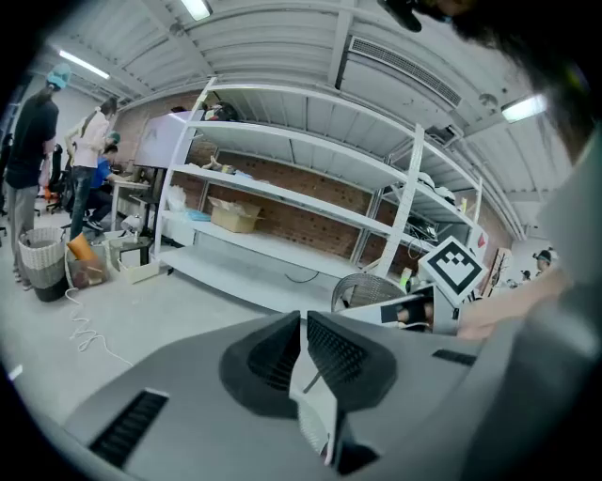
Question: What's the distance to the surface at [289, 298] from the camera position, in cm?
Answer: 123.9 cm.

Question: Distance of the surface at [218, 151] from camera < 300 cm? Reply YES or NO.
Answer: YES.

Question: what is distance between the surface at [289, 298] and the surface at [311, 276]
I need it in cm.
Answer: 50.5 cm.

